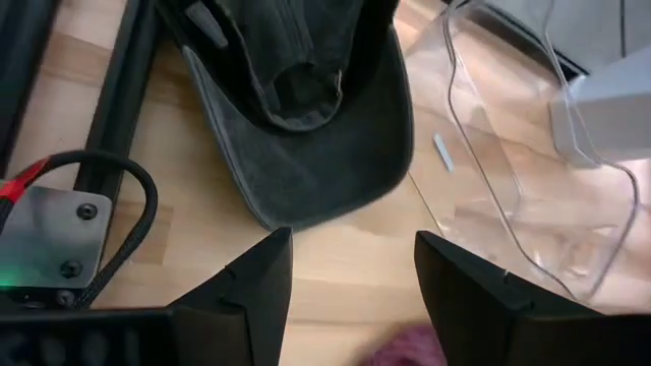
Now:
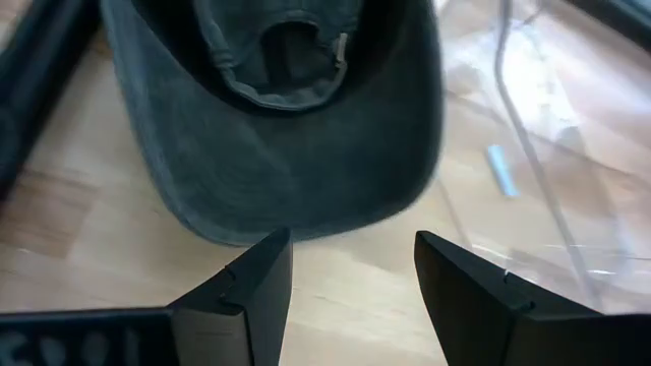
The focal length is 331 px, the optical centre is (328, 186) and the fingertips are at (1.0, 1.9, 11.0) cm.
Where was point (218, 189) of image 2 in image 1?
[271, 195]
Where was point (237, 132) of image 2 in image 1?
[273, 151]
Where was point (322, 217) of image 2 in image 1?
[335, 204]
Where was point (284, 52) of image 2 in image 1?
[289, 82]
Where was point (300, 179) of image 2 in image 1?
[318, 179]
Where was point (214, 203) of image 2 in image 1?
[271, 206]
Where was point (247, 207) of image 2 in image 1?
[285, 202]
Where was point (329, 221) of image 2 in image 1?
[339, 206]
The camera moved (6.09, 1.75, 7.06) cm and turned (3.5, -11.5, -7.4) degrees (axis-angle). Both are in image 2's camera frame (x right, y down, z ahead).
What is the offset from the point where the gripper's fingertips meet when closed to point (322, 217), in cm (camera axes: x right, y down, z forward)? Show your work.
Match in image 1: (335, 204)
Lens distortion: small
Corrected for the turn = (335, 204) rotated by (-3.5, 11.5, 7.4) degrees = (399, 230)
Shift in x = 399 - 322 = 77 px
Pixels from centre = 399 - 328 = 71 px
Depth = (focal length * move right - pixels from centre * move ahead) / shift = (331 * 6.09 - 71 * 7.06) / 77 = (2015.79 - 501.26) / 77 = 1514.53 / 77 = 19.7 cm
Right of the camera = (x - centre x) * depth / focal length = (322 - 328) * 19.7 / 331 = -0.4 cm
Down from the camera = (y - centre y) * depth / focal length = (217 - 186) * 19.7 / 331 = 1.8 cm
From the fingertips = (right, down, depth) - fingertips = (-0.4, 1.8, 19.7) - (1.0, 1.9, 11.0) = (-1.4, -0.1, 8.7) cm
If I closed now, would that point be between the fingertips? no
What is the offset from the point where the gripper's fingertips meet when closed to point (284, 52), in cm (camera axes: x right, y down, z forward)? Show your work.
Match in image 1: (289, 82)
Lens distortion: small
Corrected for the turn = (289, 82) rotated by (-3.5, 11.5, 7.4) degrees = (368, 104)
Shift in x = 368 - 284 = 84 px
Pixels from centre = 368 - 328 = 40 px
Depth = (focal length * move right - pixels from centre * move ahead) / shift = (331 * 6.09 - 40 * 7.06) / 84 = (2015.79 - 282.4) / 84 = 1733.39 / 84 = 20.6 cm
Right of the camera = (x - centre x) * depth / focal length = (284 - 328) * 20.6 / 331 = -2.7 cm
Down from the camera = (y - centre y) * depth / focal length = (52 - 186) * 20.6 / 331 = -8.3 cm
From the fingertips = (right, down, depth) - fingertips = (-2.7, -8.3, 20.6) - (1.0, 1.9, 11.0) = (-3.7, -10.2, 9.6) cm
If I closed now, would that point be between the fingertips? no
